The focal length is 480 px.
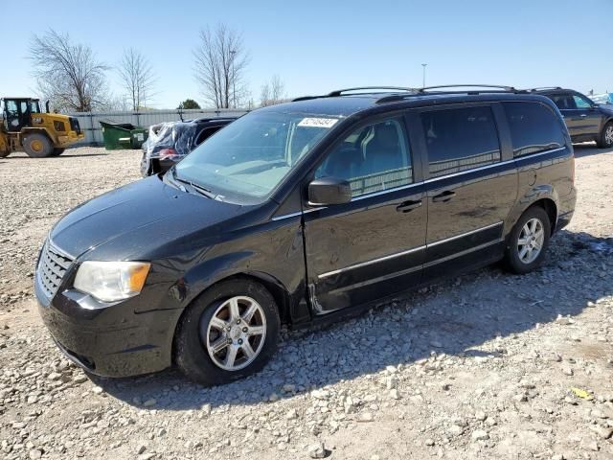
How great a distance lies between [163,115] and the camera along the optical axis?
1307 inches

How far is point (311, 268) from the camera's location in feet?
10.8

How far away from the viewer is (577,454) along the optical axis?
2.47 meters

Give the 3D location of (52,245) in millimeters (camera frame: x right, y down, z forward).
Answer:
(-1680, 104, 3203)

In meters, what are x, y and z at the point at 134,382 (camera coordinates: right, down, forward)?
(-1.12, 0.99, 3.15)

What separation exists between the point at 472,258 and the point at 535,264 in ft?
3.28

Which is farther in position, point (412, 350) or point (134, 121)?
point (134, 121)

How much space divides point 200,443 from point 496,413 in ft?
5.51

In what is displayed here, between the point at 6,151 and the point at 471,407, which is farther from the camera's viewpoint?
the point at 6,151

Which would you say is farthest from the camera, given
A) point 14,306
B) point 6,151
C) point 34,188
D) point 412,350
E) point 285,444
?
point 6,151

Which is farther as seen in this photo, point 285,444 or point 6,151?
point 6,151

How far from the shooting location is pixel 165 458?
8.21 ft

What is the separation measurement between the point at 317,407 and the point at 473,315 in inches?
69.9

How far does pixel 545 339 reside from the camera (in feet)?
11.8

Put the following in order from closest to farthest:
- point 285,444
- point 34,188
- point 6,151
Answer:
point 285,444 → point 34,188 → point 6,151

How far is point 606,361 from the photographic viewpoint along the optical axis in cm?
331

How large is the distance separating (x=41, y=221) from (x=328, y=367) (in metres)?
6.26

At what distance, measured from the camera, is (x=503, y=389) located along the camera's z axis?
302cm

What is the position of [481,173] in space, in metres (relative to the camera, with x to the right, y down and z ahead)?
(1.51, -0.48, 4.19)

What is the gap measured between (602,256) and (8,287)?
6.20 metres

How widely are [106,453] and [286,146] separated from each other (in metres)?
2.29

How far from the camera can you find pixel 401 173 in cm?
371

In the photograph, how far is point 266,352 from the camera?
321 cm
